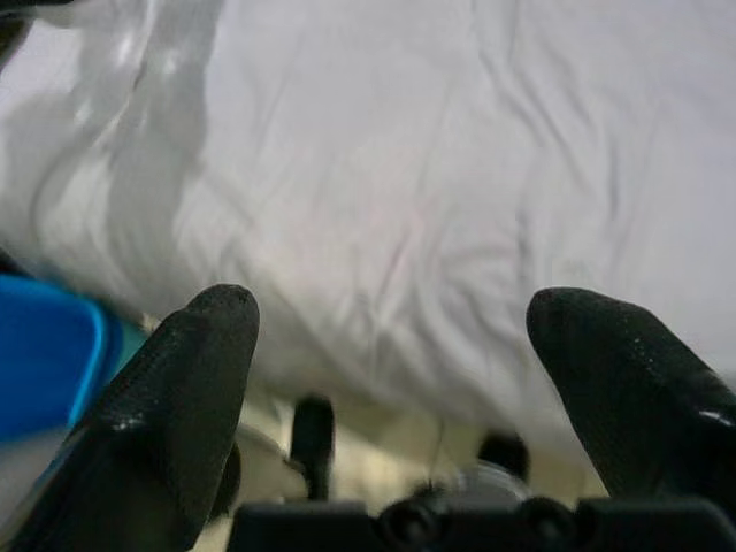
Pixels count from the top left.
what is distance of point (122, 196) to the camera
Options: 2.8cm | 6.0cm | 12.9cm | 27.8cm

27.8cm

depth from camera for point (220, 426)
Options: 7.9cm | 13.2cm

7.9cm

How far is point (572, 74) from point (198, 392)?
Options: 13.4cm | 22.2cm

22.2cm

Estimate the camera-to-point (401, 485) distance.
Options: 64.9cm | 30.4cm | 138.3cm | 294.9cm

64.9cm

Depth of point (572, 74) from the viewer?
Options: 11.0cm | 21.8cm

21.8cm

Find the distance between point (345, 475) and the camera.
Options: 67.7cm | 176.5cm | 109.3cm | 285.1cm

67.7cm

